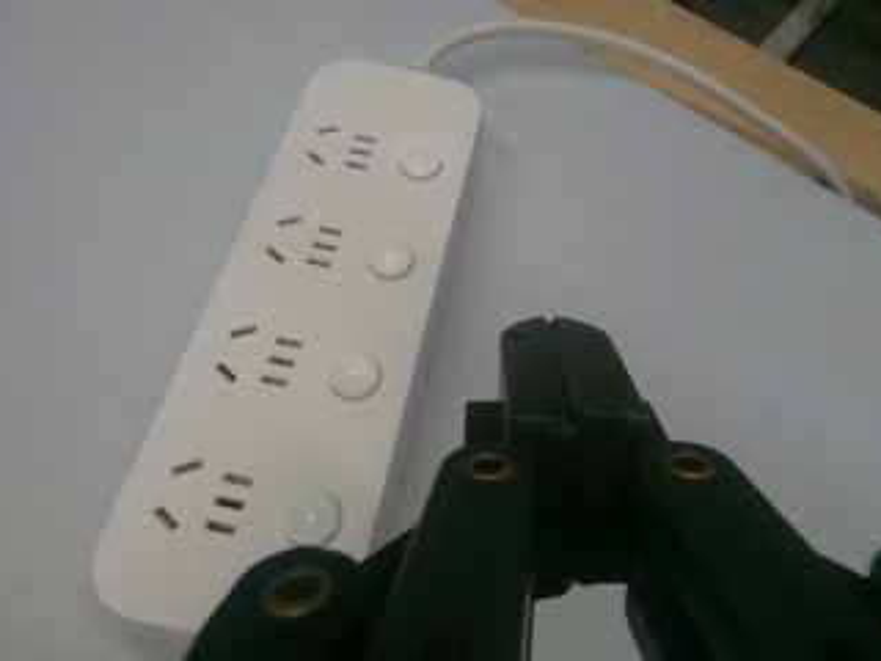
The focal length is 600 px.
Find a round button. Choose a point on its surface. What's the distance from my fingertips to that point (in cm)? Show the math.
Where the fingertips would meet: at (531, 365), depth ≈ 11.2 cm
Round button: at (312, 519), depth ≈ 16.0 cm
Forward = object depth - fingertip depth = 16.0 - 11.2 = 4.8 cm
Right of the fingertips ≈ -5.5 cm
Down from the fingertips ≈ 4.4 cm
Straight-line distance = √(forward² + right² + down²) = √(4.8² + (-5.5)² + 4.4²) = 8.5 cm
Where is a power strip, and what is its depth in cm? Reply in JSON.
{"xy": [262, 472], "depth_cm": 16.6}
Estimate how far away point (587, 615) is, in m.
0.188
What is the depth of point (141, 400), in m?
0.201
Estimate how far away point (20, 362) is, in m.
0.202
